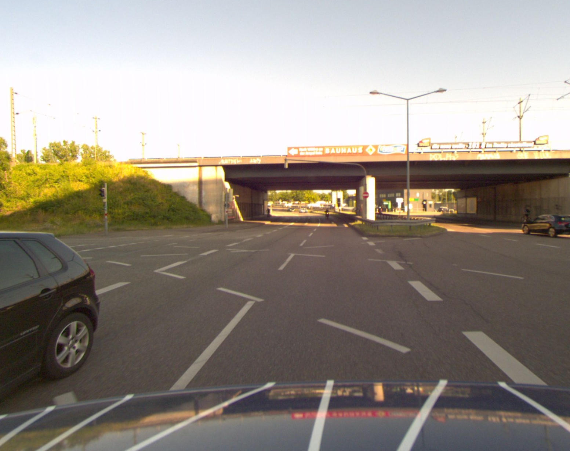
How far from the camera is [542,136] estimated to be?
2757 centimetres

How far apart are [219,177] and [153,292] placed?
1181 inches

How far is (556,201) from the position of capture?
3045 cm

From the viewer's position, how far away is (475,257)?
10.9m

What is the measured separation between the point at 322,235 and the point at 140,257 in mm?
11483

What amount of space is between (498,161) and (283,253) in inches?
1139

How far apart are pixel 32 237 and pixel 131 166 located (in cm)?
1646

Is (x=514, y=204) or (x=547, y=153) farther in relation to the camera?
(x=514, y=204)

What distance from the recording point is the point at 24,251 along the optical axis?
3.50 meters

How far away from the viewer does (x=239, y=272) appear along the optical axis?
9441 mm

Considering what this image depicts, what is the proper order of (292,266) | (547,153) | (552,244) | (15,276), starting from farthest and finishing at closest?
(547,153), (552,244), (292,266), (15,276)

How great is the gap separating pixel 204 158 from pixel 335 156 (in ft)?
45.8

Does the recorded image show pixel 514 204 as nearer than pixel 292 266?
No

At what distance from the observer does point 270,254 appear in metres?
13.0

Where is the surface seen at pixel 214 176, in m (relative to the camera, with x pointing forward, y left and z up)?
(36.68, 7.16, 5.21)

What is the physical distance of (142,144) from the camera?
201ft

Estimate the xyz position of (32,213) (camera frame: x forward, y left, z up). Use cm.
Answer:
(3144, 2084, 112)

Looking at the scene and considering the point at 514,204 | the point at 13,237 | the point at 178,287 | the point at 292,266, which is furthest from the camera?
the point at 514,204

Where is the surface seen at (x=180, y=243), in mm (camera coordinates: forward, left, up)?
(18219, 5227, -895)

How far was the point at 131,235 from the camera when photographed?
81.6ft

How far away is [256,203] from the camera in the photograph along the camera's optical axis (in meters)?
53.6

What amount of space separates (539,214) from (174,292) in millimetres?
39950

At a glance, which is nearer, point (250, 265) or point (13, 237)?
point (250, 265)
